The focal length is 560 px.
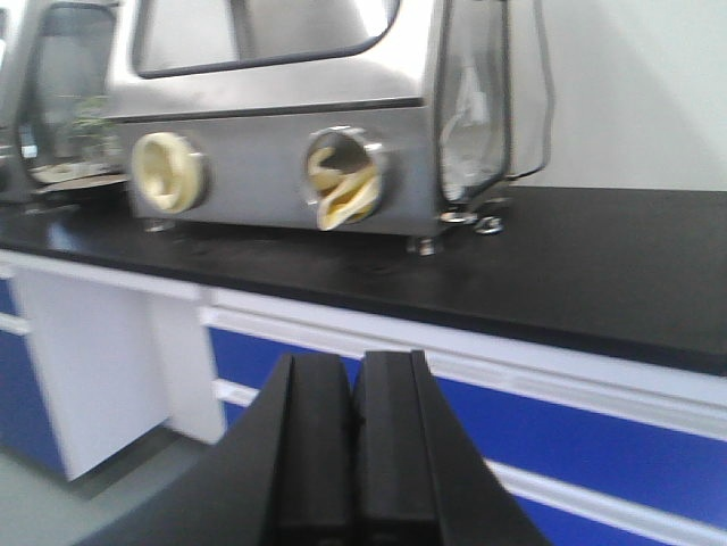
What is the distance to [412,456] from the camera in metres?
0.086

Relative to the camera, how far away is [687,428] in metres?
0.560

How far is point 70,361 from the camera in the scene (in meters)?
1.443

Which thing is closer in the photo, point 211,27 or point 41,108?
point 211,27

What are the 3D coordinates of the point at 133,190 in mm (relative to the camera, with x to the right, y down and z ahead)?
(-438, -114, 1135)

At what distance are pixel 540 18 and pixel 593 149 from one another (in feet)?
0.955

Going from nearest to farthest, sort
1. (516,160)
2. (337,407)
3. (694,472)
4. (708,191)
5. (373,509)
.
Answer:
(373,509) < (337,407) < (694,472) < (708,191) < (516,160)

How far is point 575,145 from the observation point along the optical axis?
3.940ft

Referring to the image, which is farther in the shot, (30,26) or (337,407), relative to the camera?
(30,26)

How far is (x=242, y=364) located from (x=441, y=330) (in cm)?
39.6

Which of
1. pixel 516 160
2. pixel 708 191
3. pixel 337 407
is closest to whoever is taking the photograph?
pixel 337 407

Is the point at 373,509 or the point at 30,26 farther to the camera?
the point at 30,26

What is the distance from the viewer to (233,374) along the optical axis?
3.109 ft

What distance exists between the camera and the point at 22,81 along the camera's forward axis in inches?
56.40

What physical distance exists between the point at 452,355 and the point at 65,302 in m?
1.111

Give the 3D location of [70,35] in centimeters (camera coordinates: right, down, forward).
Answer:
(-77.1, -58.2, 155.8)

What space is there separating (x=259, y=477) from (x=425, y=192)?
76.0 cm

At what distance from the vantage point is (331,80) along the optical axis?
0.826 m

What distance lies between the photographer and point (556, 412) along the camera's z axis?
63.7cm

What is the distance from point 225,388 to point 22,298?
0.670m

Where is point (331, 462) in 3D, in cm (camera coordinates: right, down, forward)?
(-0.3, 3.4, 8.8)

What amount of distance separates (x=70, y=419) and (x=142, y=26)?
0.998m

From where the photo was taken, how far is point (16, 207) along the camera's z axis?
61.57 inches
